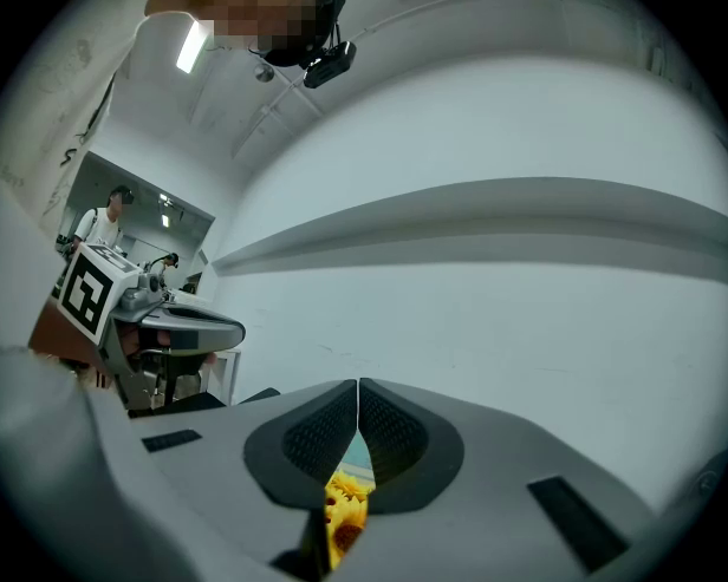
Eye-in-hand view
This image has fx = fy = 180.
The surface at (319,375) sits 25.1 in from the camera.
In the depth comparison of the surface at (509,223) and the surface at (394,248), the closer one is the surface at (509,223).
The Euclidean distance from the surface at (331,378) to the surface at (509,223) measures 30.2 in.
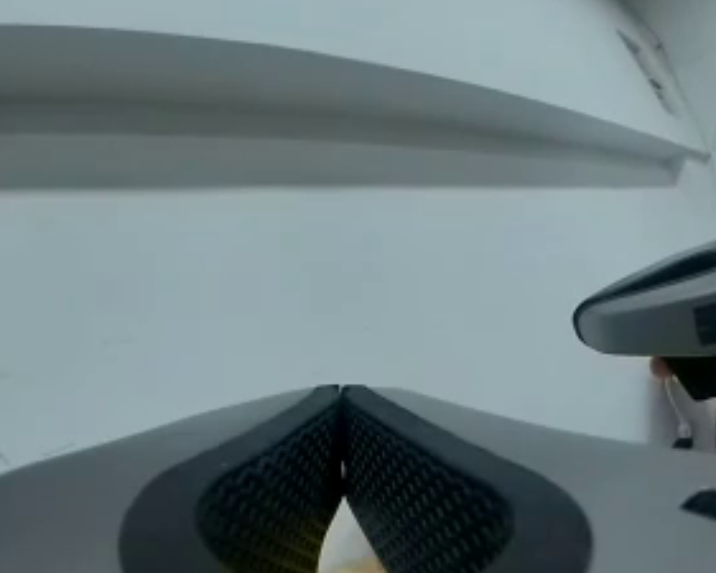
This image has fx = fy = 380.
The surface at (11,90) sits 14.7 in from the camera.
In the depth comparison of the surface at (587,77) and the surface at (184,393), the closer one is the surface at (184,393).
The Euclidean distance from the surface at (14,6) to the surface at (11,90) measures 5.3 in.
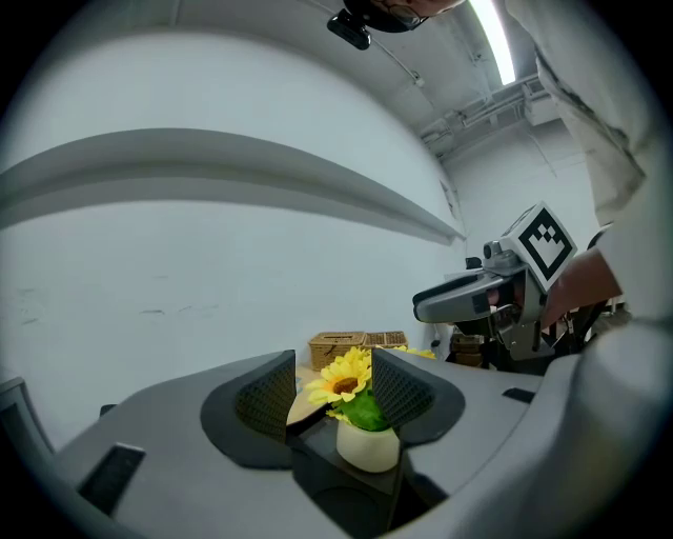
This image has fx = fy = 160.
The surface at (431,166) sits 63.1 in from the camera.
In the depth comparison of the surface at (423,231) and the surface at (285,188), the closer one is the surface at (285,188).
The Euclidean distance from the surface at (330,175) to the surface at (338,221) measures 8.0 in.
